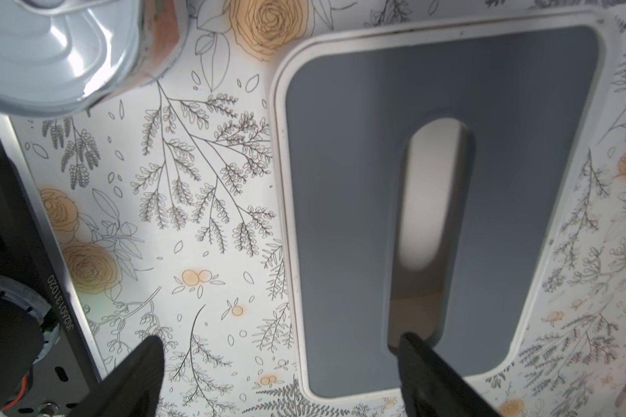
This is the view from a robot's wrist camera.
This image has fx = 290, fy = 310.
Along the hand's own axes, what displacement gets it to the can at pixel (19, 10)?
1. right: 7.2 cm, down: 9.2 cm, forward: 2.9 cm
2. right: 7.2 cm, up: 9.2 cm, forward: 2.9 cm
3. left: 7.2 cm, down: 9.2 cm, forward: 2.9 cm
4. left: 7.2 cm, up: 9.2 cm, forward: 2.9 cm
-> 4
